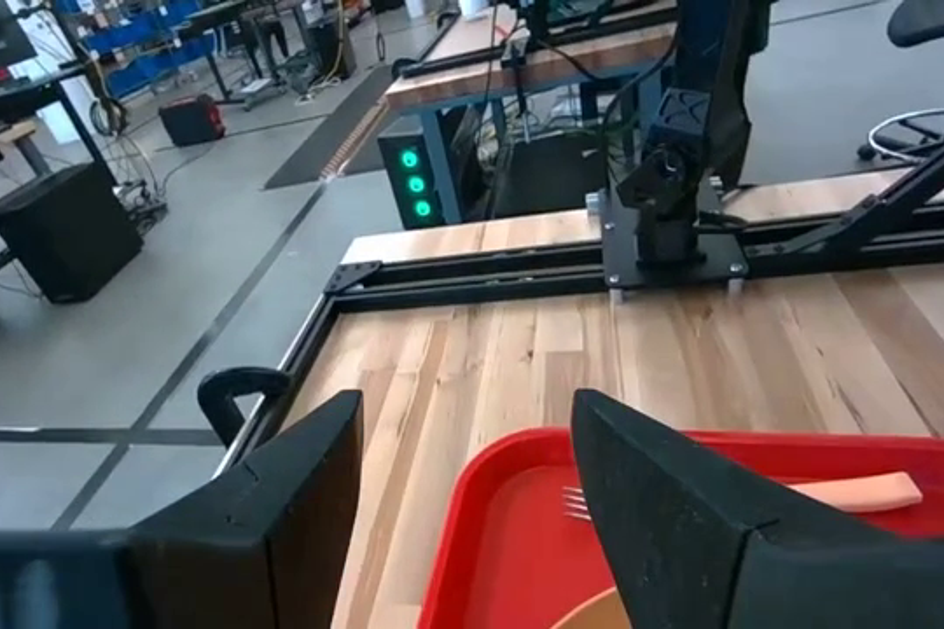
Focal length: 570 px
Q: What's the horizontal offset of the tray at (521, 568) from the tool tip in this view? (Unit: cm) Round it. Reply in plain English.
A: The side-to-side move that centers the gripper on the tray at (521, 568) is 5 cm to the right.
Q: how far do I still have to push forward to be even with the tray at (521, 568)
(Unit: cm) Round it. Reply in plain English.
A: To be level with the tray at (521, 568), the gripper must still advance 19 cm.
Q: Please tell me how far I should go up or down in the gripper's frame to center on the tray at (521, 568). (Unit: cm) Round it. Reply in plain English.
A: The gripper's vertical error to the tray at (521, 568), expressed in its own frame, is 22 cm down.
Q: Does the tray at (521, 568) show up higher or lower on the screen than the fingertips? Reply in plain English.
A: The tray at (521, 568) is lower in the image.
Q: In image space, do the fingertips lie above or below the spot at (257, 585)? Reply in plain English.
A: The fingertips appear above the spot at (257, 585) in the image.
